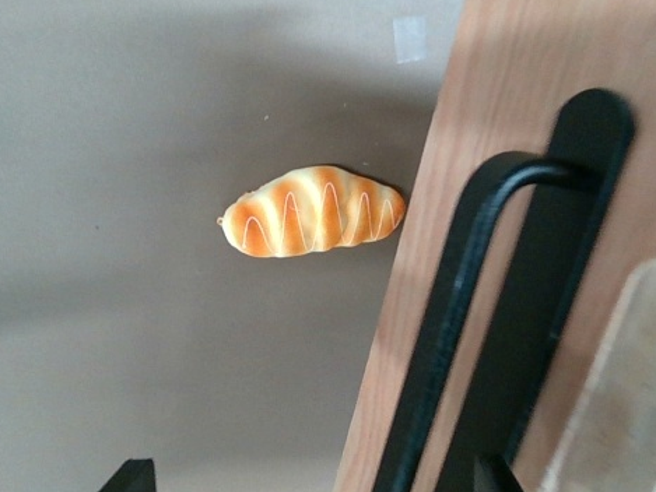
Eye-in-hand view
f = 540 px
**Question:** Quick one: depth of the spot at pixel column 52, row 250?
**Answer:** 36.8 cm

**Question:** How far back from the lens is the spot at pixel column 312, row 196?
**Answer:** 37.4 cm

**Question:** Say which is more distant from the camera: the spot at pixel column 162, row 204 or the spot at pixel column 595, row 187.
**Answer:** The spot at pixel column 162, row 204

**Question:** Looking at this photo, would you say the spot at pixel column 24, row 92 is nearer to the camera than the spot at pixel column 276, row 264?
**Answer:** Yes

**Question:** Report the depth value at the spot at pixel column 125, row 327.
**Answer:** 39.8 cm

